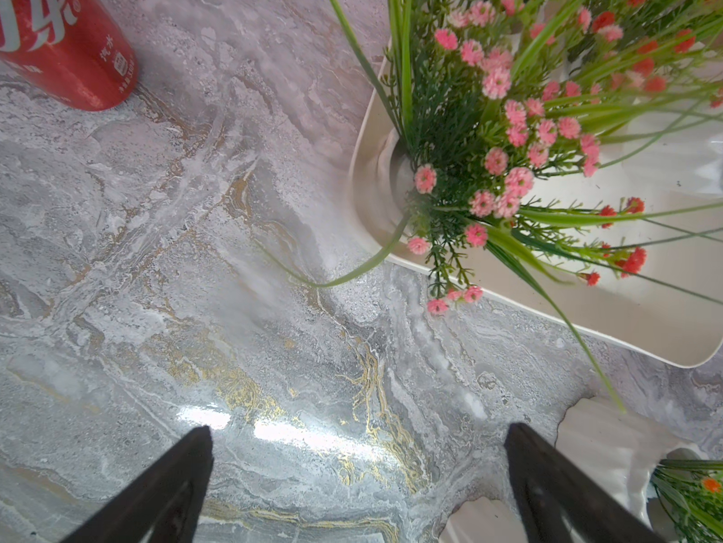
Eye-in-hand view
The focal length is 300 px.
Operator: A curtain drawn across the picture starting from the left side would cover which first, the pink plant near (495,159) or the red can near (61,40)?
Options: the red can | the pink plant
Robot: the red can
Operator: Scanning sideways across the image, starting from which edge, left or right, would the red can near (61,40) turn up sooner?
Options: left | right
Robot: left
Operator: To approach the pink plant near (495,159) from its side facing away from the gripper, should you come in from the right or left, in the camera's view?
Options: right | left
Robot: right
